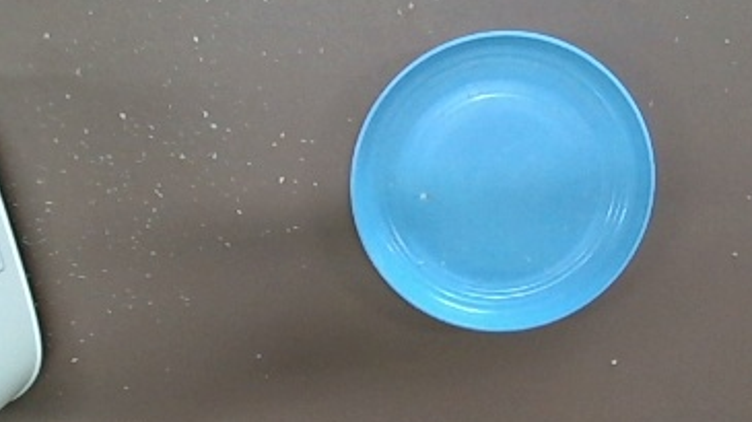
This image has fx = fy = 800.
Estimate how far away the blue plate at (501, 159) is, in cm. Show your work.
Real size ~ 19.7 cm
Edge pixels: (351, 181), (654, 181)
Size in the image = 654 - 351 = 303 px
Depth = focal length * real size / size in the image = 800 * 19.7 / 303 = 52.0 cm
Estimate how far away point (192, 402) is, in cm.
57.6
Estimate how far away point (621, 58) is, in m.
0.52
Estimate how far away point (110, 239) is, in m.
0.54
